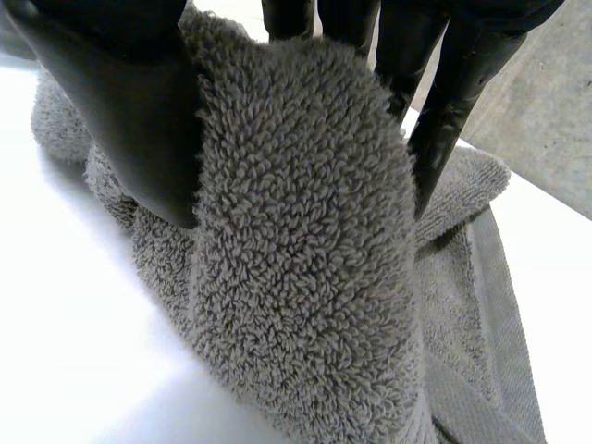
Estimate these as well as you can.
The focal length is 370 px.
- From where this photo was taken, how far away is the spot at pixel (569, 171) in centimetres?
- 54.1 cm
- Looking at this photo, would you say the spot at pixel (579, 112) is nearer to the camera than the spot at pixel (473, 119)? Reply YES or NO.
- YES
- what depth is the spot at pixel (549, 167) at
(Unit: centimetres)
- 55.8 cm
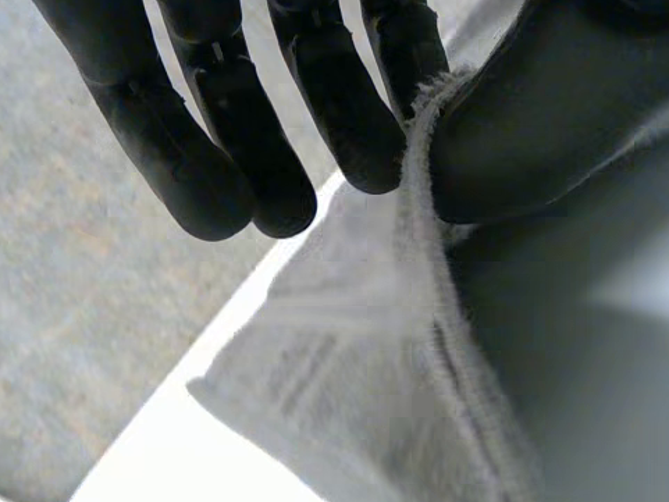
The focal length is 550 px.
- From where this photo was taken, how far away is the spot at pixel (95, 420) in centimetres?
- 59.5 cm
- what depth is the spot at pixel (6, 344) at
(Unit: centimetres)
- 56.6 cm
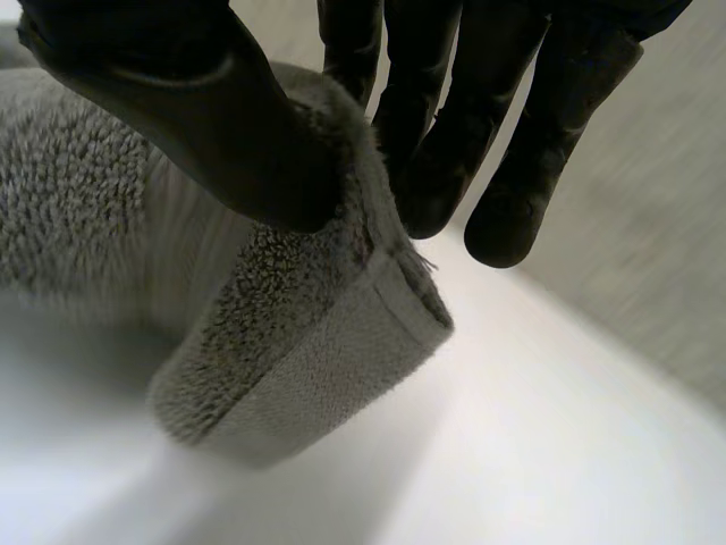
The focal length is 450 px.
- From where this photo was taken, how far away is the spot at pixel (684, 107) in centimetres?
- 52.5 cm
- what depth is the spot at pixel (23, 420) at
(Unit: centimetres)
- 26.7 cm
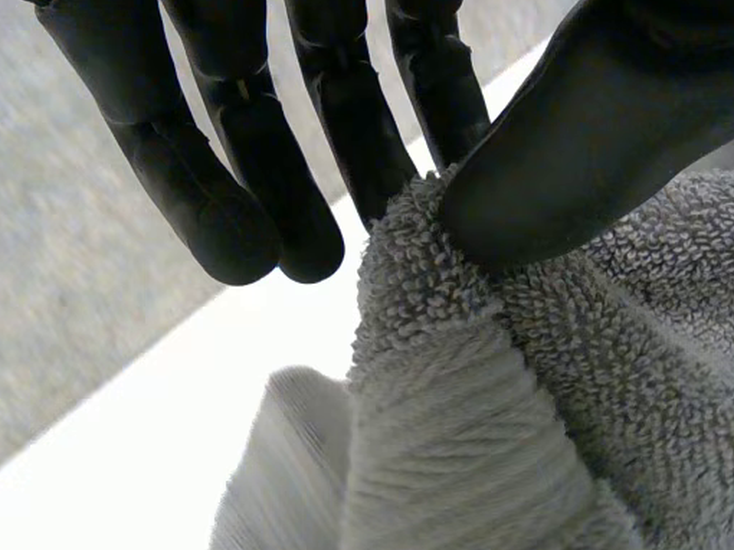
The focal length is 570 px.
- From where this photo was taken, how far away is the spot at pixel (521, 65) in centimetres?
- 87.6 cm
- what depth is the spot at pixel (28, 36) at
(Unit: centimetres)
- 57.2 cm
